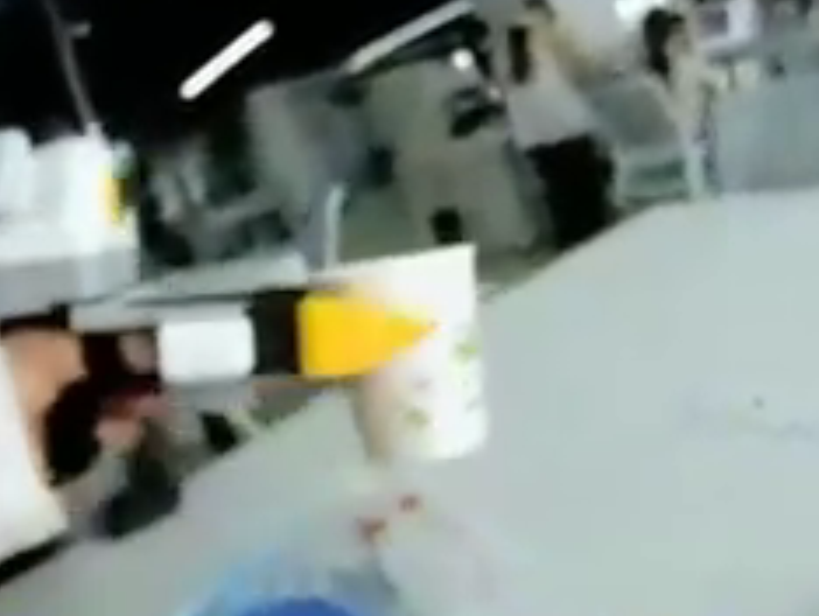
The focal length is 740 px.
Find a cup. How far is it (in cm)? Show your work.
Position in the image: (418, 407)
Opposite edges: (403, 257), (433, 461)
Apparent size = sqrt((433 - 403)^2 + (461 - 257)^2) = 206 px
Actual size ≈ 8.2 cm
Distance from the camera = focal length * actual size / apparent size = 740 * 8.2 / 206 = 29.5 cm
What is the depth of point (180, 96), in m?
4.507
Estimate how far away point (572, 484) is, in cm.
50.3
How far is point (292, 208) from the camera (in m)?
4.767
